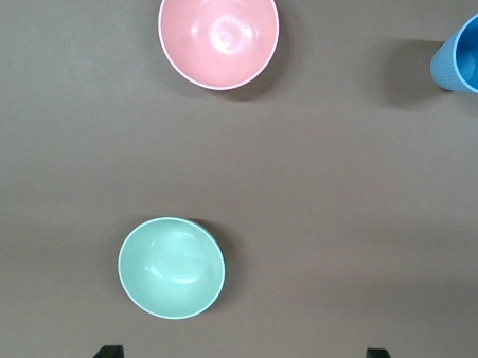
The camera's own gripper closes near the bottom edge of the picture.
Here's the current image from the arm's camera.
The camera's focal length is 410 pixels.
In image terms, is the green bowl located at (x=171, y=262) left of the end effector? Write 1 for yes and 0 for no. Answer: 1
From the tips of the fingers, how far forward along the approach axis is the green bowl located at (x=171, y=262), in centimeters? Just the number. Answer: 39.3
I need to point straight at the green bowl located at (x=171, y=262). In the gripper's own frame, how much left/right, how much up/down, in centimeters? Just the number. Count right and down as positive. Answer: [-12.9, 6.0]
